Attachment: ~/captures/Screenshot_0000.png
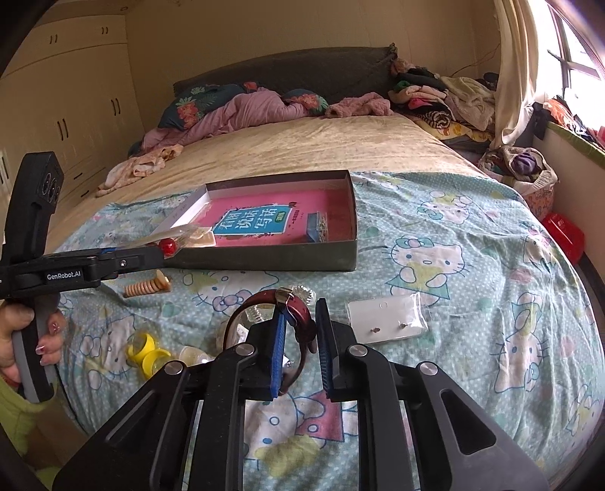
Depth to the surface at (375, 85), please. 150.9 cm
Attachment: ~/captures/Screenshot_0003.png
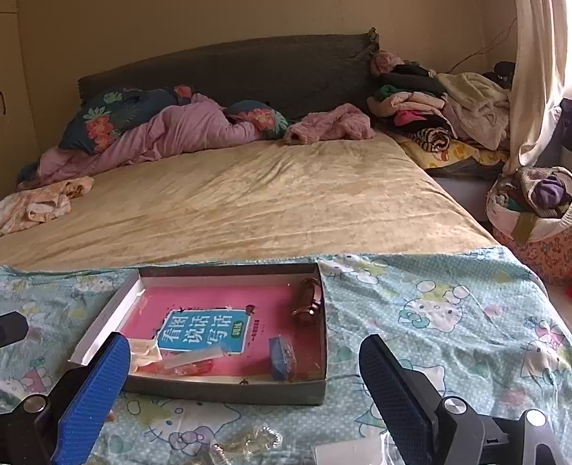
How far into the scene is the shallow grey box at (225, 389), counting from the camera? 28.8 cm
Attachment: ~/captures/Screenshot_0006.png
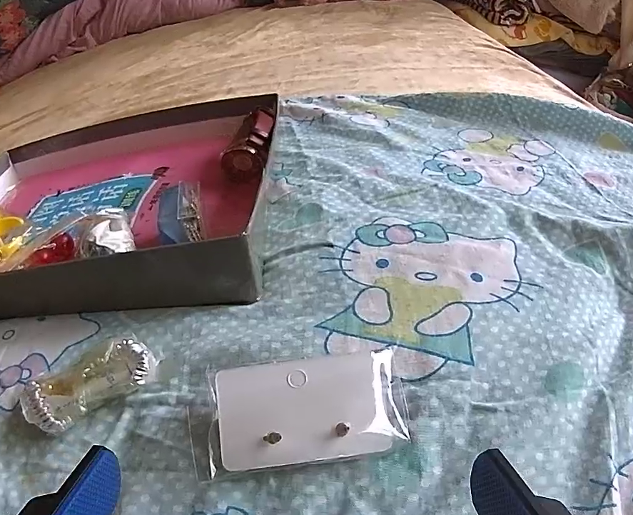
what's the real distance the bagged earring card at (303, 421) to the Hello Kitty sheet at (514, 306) 11.7 cm
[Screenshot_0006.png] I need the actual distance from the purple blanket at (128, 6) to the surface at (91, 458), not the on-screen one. 152.8 cm
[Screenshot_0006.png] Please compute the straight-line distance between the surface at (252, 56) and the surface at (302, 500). 68.6 cm
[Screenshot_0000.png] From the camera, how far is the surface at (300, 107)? 133.5 cm
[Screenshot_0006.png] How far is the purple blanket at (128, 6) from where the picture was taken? 119.3 cm
